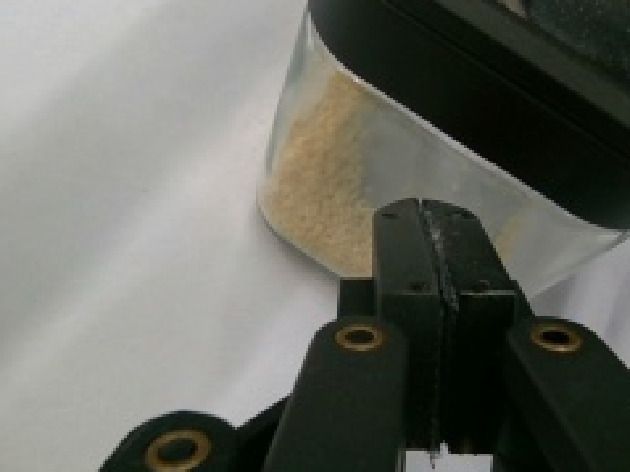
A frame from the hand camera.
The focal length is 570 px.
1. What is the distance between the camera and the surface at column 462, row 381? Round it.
8 centimeters
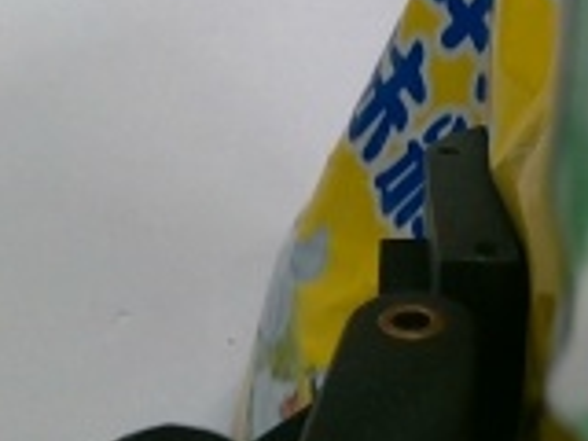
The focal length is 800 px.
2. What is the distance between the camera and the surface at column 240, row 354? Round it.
23 centimeters
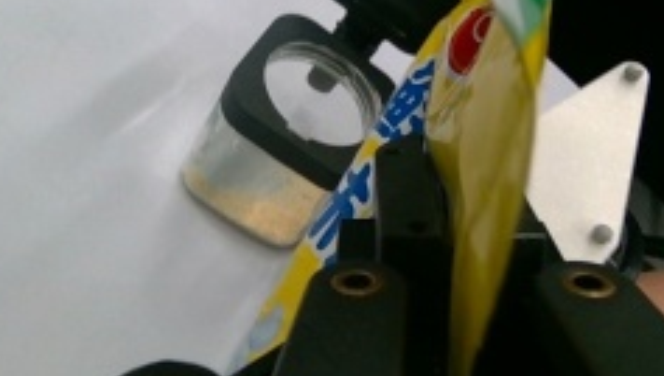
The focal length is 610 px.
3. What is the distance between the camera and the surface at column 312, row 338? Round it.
7 centimeters
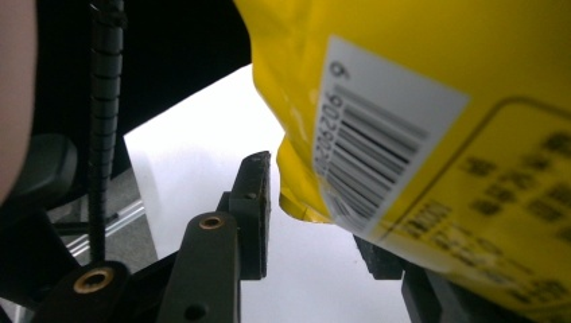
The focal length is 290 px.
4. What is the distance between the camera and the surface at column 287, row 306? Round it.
20 centimeters
